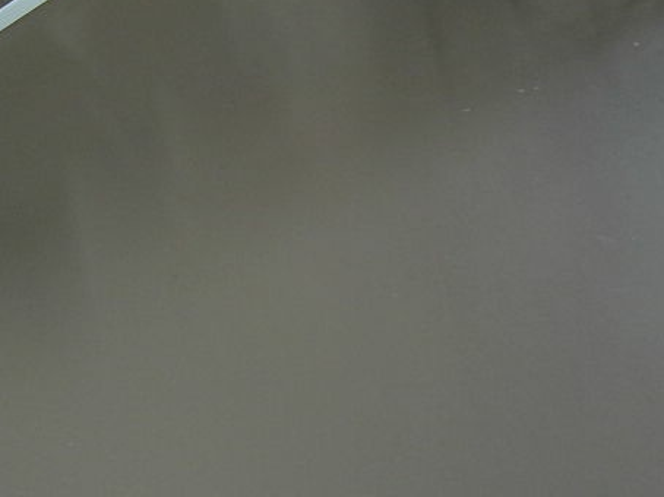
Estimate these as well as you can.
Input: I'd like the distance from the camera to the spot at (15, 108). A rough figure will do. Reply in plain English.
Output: The spot at (15, 108) appears at a camera distance of 37 cm.
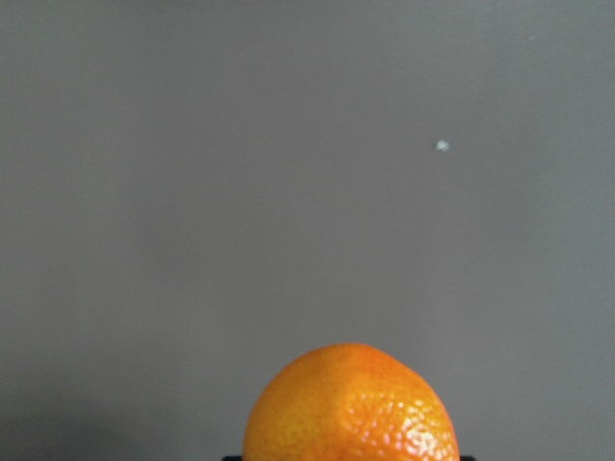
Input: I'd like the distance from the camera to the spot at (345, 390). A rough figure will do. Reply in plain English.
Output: The spot at (345, 390) appears at a camera distance of 13 cm.
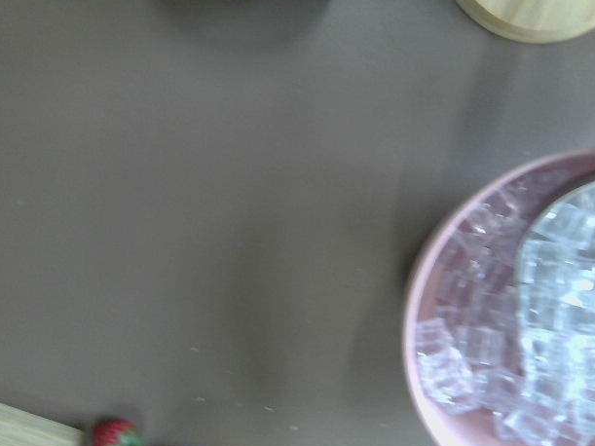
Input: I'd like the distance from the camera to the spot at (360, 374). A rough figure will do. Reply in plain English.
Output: The spot at (360, 374) appears at a camera distance of 34 cm.
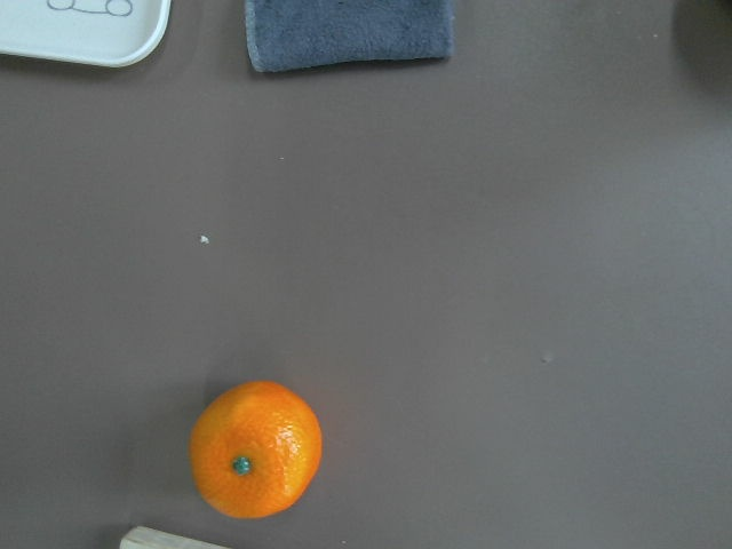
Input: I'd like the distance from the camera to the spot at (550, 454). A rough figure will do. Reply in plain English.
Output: The spot at (550, 454) appears at a camera distance of 31 cm.
